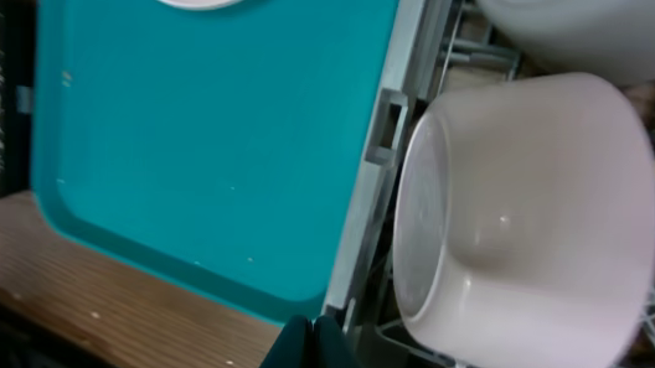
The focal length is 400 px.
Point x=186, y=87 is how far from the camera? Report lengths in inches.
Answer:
~11.8 in
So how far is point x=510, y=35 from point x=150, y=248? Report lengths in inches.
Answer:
~11.8 in
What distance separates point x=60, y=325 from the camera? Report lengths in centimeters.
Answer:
~38.7 cm
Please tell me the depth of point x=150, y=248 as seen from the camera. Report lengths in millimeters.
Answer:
~332 mm
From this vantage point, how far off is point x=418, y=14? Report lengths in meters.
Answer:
~0.149 m
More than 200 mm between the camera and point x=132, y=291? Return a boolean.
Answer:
true
